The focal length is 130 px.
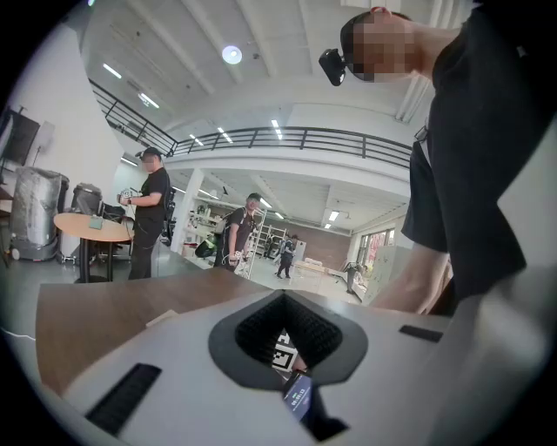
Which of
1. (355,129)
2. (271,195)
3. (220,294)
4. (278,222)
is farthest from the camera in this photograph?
(278,222)

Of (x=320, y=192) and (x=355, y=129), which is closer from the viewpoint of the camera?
(x=355, y=129)

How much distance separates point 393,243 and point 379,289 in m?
1.353

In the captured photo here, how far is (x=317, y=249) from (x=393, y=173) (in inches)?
175.23

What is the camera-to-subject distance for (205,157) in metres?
2.824

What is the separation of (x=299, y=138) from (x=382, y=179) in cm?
183.4

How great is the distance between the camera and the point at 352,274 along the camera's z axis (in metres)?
4.590

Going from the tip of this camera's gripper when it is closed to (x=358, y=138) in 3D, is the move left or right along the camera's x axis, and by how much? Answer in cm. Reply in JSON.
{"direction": "right", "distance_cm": 160.9}

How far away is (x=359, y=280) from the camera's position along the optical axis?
447.4cm

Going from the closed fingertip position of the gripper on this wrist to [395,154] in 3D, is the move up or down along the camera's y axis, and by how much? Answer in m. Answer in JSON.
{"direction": "up", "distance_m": 1.479}

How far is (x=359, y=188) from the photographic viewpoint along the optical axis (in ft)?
6.645

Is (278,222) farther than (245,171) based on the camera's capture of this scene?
Yes

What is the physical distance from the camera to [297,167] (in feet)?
7.235

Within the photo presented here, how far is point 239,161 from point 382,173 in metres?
2.711

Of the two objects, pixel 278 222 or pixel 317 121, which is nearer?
pixel 317 121

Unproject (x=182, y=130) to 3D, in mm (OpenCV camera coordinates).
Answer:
(-5333, -5091, 5251)

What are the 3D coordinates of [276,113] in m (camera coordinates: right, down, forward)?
(-0.164, -4.241, 4.191)

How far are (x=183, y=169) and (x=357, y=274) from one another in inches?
277.29

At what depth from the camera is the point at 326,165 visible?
2.073 meters

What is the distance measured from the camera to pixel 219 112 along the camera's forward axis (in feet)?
12.352

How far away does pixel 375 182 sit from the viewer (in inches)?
71.99

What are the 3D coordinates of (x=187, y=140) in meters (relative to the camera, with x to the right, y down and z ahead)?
(-3.346, -2.996, 3.685)

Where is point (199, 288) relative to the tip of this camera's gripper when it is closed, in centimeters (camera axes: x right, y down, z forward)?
(-47.4, 32.2, 53.5)

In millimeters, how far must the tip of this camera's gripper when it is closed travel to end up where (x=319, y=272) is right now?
5169

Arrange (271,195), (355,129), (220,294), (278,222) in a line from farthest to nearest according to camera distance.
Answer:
(278,222) > (271,195) > (355,129) > (220,294)

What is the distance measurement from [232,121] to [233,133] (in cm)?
262.1

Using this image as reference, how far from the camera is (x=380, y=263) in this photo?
2.434m
